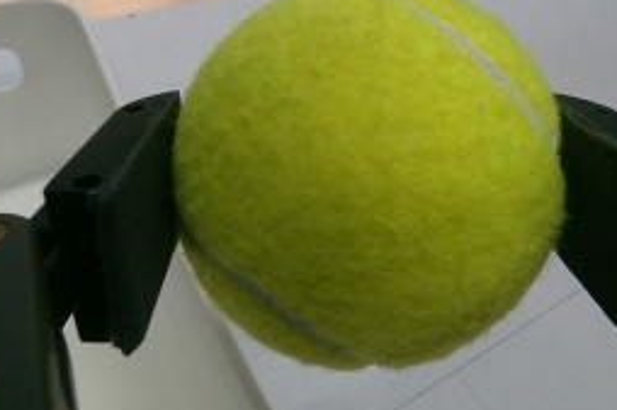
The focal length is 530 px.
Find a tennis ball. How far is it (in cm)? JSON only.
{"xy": [370, 188], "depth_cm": 7.6}
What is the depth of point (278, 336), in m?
0.09
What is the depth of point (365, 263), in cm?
7.8
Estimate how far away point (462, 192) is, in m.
0.08
